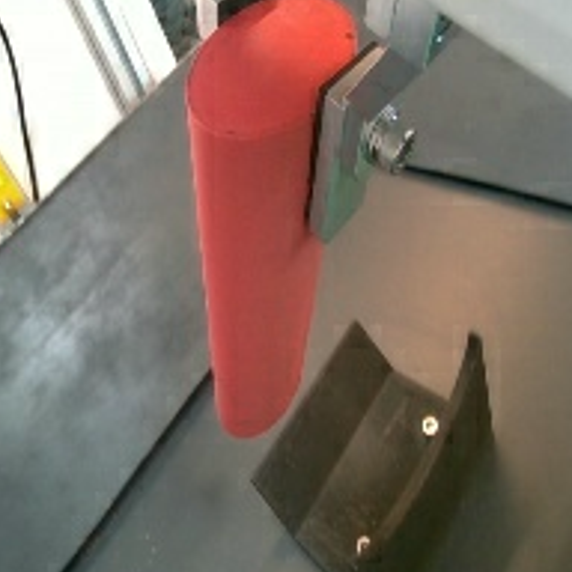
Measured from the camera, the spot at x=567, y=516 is 27.9 cm away.
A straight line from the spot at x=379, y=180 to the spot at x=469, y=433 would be 26.7 cm long.
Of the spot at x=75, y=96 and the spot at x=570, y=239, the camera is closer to the spot at x=570, y=239.
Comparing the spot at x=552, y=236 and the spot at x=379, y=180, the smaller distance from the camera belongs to the spot at x=552, y=236.
